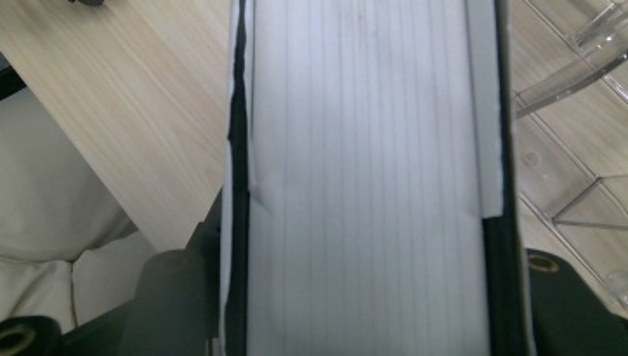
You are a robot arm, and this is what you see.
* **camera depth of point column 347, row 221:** 69 millimetres
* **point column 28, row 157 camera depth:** 355 millimetres
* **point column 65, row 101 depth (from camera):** 294 millimetres
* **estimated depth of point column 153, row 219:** 286 millimetres
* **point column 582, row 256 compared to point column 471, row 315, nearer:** point column 471, row 315
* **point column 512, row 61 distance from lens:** 280 millimetres
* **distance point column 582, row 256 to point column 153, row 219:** 313 millimetres
